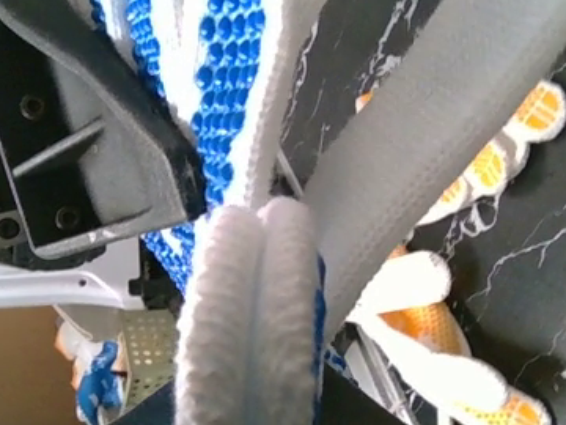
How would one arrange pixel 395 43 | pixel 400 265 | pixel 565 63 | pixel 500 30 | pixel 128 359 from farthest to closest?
pixel 128 359, pixel 395 43, pixel 400 265, pixel 565 63, pixel 500 30

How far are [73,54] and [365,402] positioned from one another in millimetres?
86

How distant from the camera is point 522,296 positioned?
0.33 m

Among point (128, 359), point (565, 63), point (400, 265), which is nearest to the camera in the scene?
point (565, 63)

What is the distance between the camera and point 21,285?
44.0 centimetres

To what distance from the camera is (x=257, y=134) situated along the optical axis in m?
0.09

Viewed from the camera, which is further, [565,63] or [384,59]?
[384,59]

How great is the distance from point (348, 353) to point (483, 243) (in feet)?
0.56

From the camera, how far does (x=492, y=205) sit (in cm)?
35.3

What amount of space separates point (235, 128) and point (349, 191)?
2.0cm

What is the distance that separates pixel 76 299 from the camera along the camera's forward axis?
0.46 m

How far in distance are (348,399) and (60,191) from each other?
0.10 m

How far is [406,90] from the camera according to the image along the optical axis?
0.09 m

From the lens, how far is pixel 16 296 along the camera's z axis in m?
0.44

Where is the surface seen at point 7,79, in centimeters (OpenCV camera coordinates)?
(-7.0, -3.3, 15.6)

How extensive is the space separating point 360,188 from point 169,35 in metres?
0.04

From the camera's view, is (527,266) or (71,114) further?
(527,266)

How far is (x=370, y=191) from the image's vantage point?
0.09 meters

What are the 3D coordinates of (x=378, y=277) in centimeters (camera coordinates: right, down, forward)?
(6.1, 4.2, 39.6)

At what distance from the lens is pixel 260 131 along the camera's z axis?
3.45 inches

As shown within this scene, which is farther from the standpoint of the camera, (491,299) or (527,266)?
(491,299)

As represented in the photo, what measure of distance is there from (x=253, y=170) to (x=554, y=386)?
0.899 ft

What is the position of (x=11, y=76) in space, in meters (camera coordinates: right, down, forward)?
(-0.069, -0.034, 0.156)
